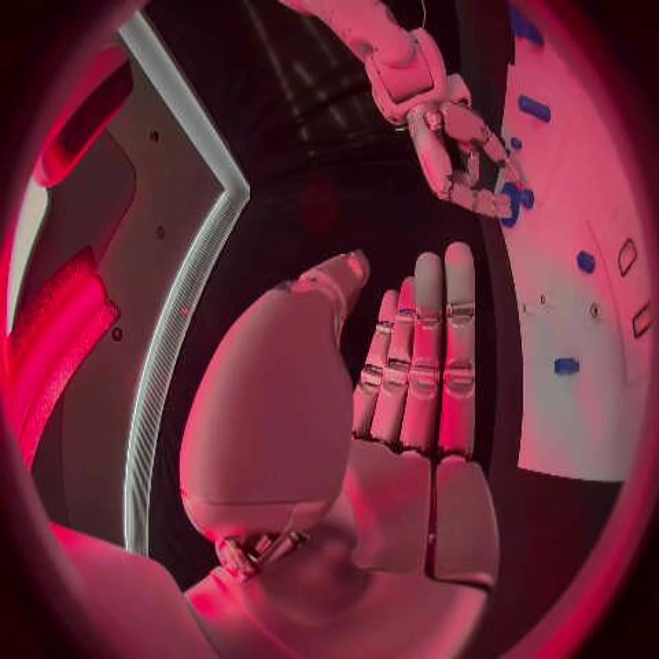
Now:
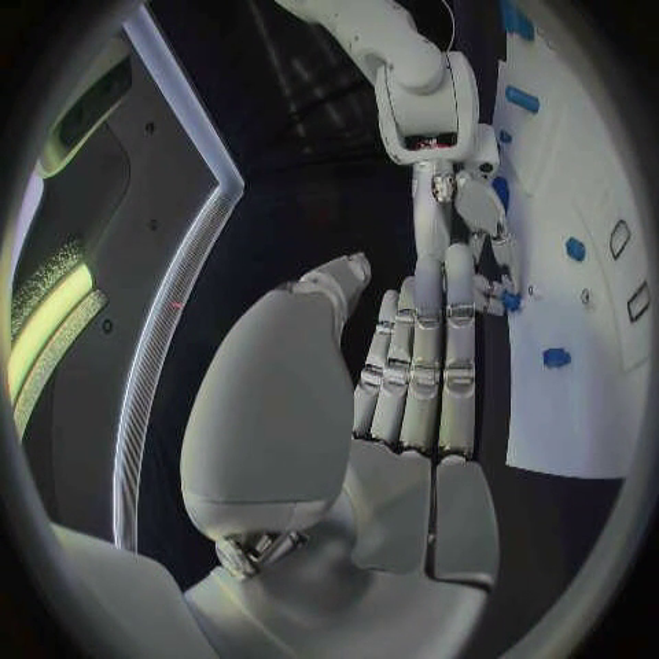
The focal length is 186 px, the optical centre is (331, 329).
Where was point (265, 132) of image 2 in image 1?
[269, 136]
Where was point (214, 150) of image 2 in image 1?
[219, 156]
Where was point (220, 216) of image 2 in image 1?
[227, 221]
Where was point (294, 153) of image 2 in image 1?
[298, 156]
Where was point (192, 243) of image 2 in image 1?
[200, 249]
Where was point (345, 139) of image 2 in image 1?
[349, 141]
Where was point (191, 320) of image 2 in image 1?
[200, 325]
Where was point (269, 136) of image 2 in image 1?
[273, 140]
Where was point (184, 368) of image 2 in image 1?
[194, 373]
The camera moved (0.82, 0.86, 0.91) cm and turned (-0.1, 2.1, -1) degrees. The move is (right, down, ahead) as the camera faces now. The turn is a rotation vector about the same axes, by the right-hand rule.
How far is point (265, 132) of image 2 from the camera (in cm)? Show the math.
Match in image 1: (269, 136)
Lens distortion: too large to triangulate
Depth by eye ≈ 109.1 cm
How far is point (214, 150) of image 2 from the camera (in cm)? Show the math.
Match in image 1: (219, 156)
Lens distortion: too large to triangulate
Depth by eye ≈ 100.9 cm
